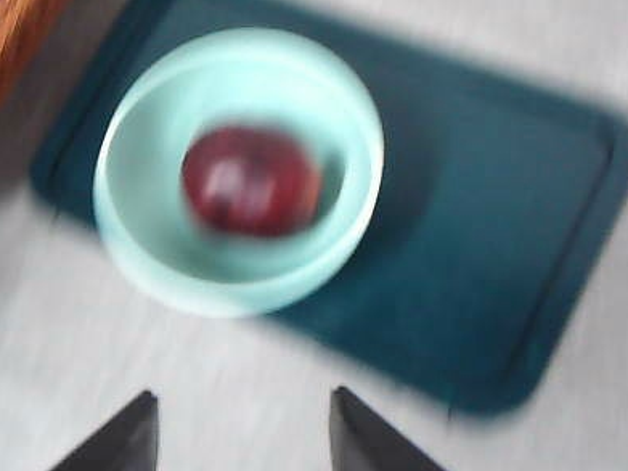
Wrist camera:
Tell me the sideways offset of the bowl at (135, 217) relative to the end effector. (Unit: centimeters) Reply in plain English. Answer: Relative to the jaws, the side-to-side position of the bowl is 5 cm left.
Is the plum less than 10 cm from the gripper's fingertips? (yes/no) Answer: No
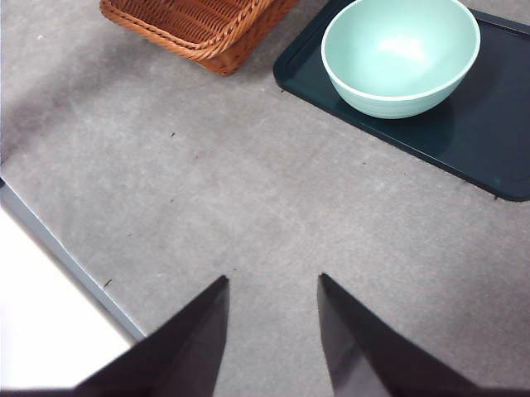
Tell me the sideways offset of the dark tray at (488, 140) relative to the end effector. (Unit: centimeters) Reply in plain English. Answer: Relative to the jaws, the side-to-side position of the dark tray is 18 cm right.
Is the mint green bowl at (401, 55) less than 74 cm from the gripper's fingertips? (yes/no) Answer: Yes
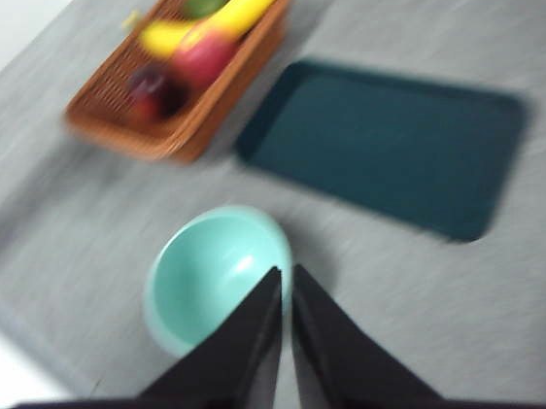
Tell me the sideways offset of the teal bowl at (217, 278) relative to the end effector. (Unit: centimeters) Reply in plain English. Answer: Relative to the jaws, the side-to-side position of the teal bowl at (217, 278) is 6 cm left.
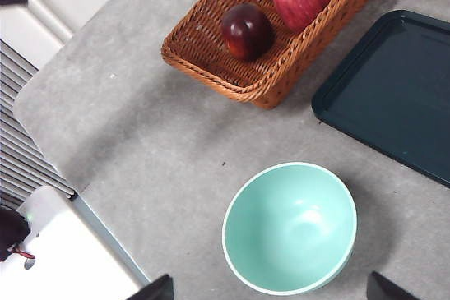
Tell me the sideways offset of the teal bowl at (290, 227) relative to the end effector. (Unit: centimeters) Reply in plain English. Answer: Relative to the jaws, the side-to-side position of the teal bowl at (290, 227) is 2 cm right.
